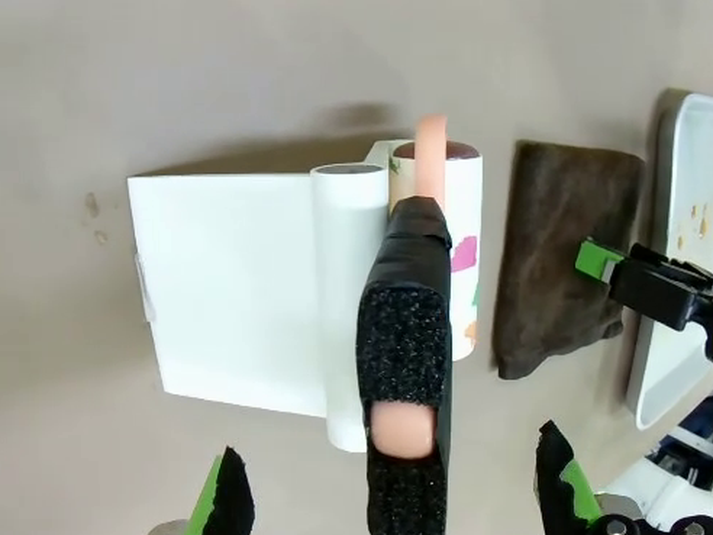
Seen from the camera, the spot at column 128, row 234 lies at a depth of 211 millimeters.
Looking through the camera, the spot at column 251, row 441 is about 273 millimeters away.
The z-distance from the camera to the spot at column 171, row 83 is 205 millimeters.
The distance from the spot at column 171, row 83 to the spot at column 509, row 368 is 283 millimeters.
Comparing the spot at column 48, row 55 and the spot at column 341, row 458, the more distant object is the spot at column 341, row 458.
